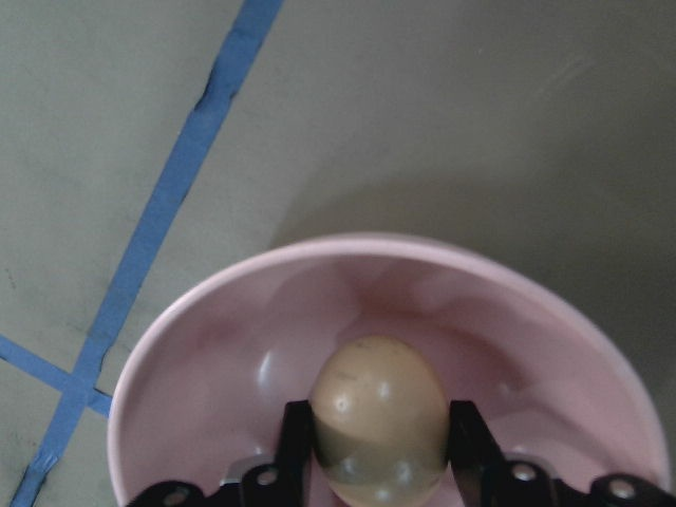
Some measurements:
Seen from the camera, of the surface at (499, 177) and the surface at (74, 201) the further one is the surface at (74, 201).
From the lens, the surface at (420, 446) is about 5 in away.
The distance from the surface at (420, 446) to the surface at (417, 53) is 4 in.
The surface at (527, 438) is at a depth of 6 in.
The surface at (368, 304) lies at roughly 6 in from the camera.
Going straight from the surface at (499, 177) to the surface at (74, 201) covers 5 in.
